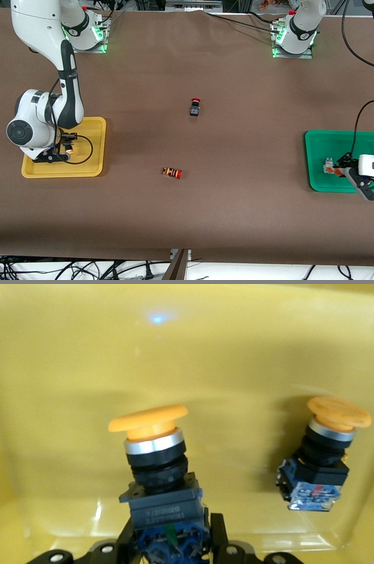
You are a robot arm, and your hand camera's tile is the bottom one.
depth of the yellow-capped button near (157, 490)
In millimetres, please.
about 129 millimetres
Now find how far the yellow-capped button near (157, 490) is from pixel (181, 290). In millimetres, please.
about 113 millimetres
Note to self: check how much farther pixel (328, 553) is from the camera than pixel (162, 354). In millimetres, please.
about 77 millimetres
Which has more distance from the camera: pixel (181, 290) or pixel (193, 391)?
pixel (193, 391)
Tell me which of pixel (329, 362) and pixel (357, 284) is more distant from the lens.
pixel (329, 362)
